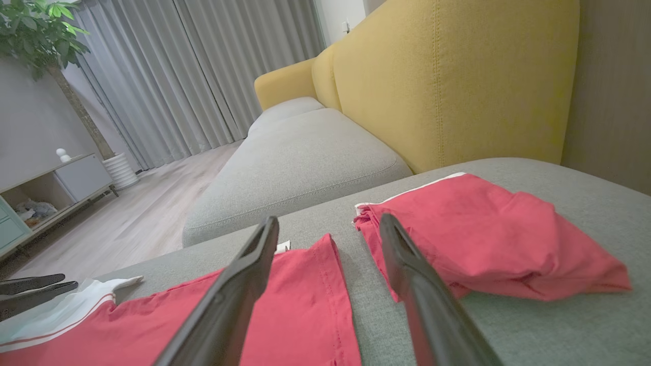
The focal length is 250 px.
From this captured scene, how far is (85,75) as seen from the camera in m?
2.938

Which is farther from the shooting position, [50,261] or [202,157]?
[202,157]

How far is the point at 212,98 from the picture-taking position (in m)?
3.252

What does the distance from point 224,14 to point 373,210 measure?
12.113ft

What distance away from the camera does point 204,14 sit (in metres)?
2.867

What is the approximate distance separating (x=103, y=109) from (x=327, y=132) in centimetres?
379.0

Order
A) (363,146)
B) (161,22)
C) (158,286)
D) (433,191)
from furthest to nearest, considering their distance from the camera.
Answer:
(161,22), (363,146), (158,286), (433,191)

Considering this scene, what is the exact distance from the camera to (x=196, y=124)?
335.9 centimetres

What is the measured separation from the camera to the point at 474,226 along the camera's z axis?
0.200 meters

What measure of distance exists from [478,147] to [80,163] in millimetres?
3057

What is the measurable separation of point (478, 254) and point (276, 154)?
2.086 feet

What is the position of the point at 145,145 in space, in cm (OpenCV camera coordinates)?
(-246.2, -78.8, 337.1)

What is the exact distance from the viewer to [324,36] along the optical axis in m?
2.979

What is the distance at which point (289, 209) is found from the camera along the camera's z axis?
21.04 inches

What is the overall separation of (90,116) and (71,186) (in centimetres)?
104.1

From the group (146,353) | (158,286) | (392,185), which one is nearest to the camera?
(146,353)

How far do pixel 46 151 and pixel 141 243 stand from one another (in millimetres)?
1986

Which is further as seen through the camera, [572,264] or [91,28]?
[91,28]

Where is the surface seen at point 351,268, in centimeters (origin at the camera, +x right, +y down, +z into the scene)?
(2.4, 6.2, 23.6)

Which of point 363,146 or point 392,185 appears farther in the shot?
point 363,146

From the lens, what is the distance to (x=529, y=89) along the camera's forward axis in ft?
1.442

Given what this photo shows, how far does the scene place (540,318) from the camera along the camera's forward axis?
0.513 feet

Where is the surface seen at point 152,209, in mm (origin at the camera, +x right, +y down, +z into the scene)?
(-1290, 49, 1841)
